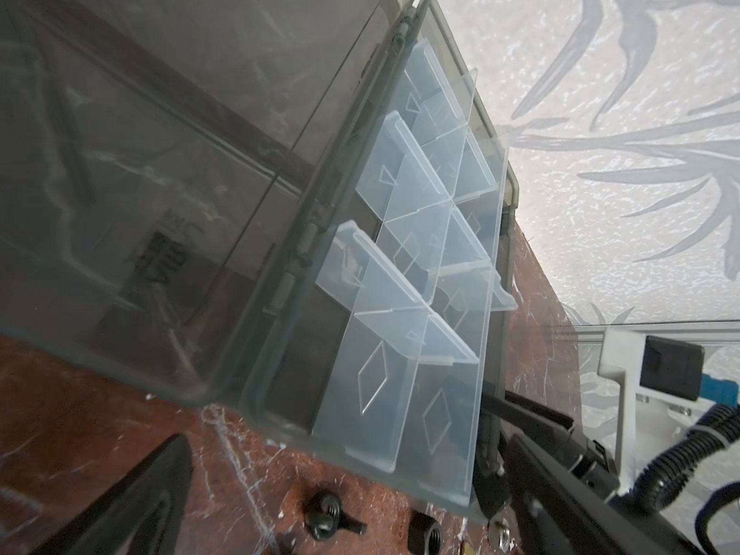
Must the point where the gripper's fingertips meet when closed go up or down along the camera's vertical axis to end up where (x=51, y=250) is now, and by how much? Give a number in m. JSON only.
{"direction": "up", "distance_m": 0.059}

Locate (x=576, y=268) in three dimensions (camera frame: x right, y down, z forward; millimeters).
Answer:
(402, -16, 634)

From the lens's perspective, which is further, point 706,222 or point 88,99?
point 706,222

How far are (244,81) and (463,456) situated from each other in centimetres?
22.5

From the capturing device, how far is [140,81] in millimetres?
123

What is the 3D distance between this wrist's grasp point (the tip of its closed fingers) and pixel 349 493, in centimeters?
11.1

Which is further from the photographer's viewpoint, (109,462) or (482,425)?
(482,425)

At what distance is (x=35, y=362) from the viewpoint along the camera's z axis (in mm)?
91

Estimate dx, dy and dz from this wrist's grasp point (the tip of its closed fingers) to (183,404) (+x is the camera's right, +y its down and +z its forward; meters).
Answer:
(-0.068, -0.003, 0.026)

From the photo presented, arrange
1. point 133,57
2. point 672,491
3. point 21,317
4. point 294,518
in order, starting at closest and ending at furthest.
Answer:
point 21,317, point 133,57, point 294,518, point 672,491

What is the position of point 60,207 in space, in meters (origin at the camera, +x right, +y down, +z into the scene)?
(-0.106, -0.022, 0.099)

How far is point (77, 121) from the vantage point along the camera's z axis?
0.106m

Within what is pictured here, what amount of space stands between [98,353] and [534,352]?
526 millimetres

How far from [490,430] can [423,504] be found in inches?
2.98

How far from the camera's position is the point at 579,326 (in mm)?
795

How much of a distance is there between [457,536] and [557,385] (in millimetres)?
396

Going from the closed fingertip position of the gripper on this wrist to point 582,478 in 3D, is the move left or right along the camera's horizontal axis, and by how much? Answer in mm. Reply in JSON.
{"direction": "right", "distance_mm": 121}

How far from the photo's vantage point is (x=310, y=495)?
0.530 feet

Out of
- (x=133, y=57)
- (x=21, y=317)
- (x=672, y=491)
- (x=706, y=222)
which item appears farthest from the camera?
(x=706, y=222)

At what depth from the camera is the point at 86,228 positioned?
0.104 m

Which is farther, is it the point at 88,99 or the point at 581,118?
the point at 581,118

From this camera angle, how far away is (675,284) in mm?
611

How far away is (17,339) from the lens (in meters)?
0.088

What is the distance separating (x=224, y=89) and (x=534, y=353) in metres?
0.507

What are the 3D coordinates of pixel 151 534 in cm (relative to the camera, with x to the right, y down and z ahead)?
(-5.7, 6.2, 7.7)

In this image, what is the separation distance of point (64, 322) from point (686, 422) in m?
0.306

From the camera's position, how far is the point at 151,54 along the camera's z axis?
0.418 feet
